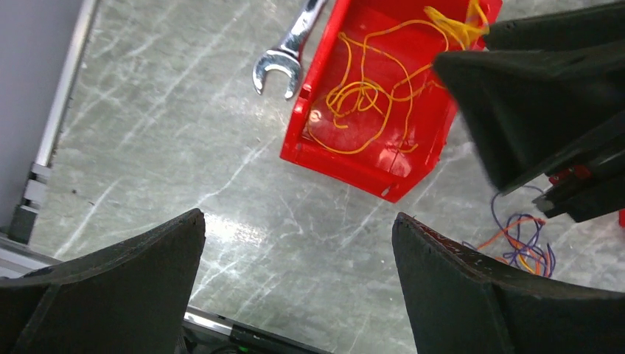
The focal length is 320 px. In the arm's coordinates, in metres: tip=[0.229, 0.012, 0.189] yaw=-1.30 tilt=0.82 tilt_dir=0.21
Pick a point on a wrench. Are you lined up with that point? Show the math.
Wrench: at (278, 59)
Going straight down, the gripper lands at: (294, 184)
Error right in the image ≈ -0.017 m
Error up in the image ≈ 0.123 m
Image right, in the arm's axes = (cos(yaw), sin(yaw)) = (cos(-1.30), sin(-1.30)) = (0.267, -0.964)
Image up, in the arm's axes = (-sin(yaw), cos(yaw)) = (0.964, 0.267)
Move = error right × image right + error up × image up = -0.017 × (0.267, -0.964) + 0.123 × (0.964, 0.267) = (0.114, 0.049) m
Target = tip + move = (0.229, 0.012) + (0.114, 0.049) = (0.343, 0.061) m
Distance to move = √(0.114² + 0.049²) = 0.124 m
Lined up (within 0.02 m)? 0.124 ≥ 0.02, so no
